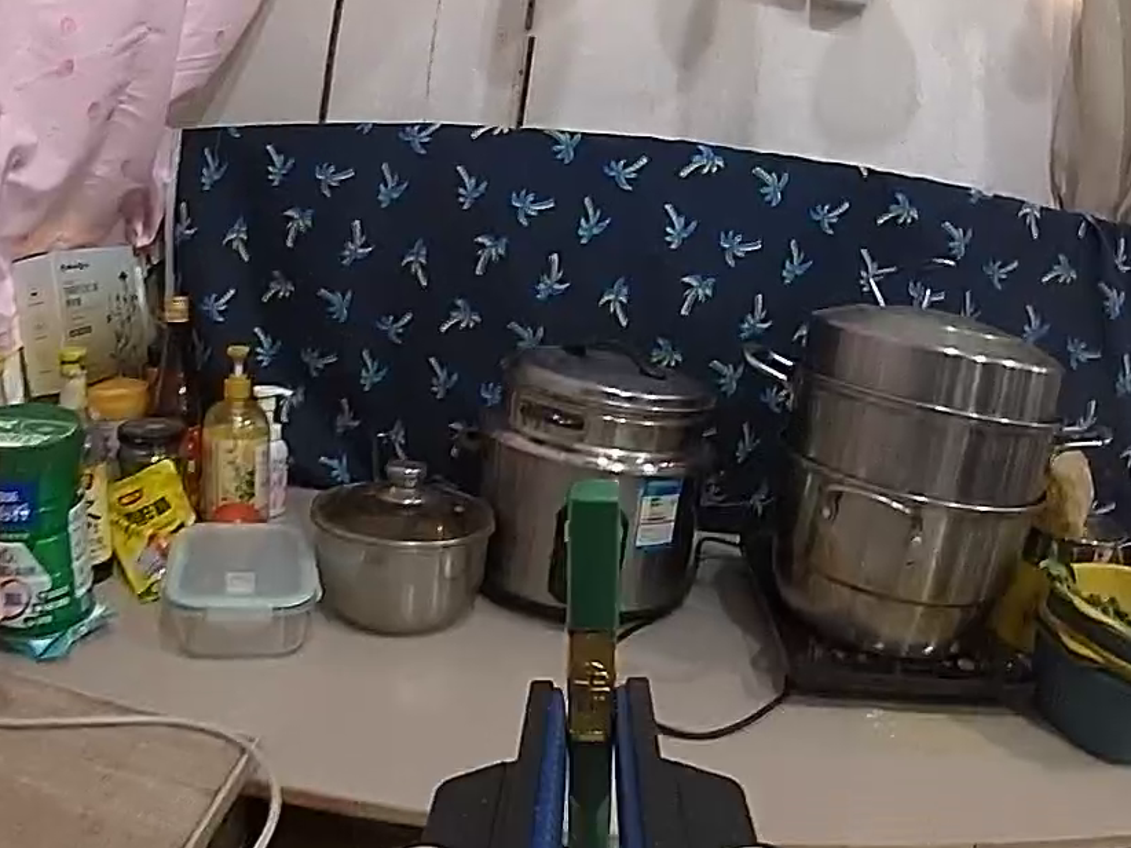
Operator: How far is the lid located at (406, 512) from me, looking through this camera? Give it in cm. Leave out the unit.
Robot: 81.9
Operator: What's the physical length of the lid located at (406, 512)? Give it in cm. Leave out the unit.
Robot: 17.5
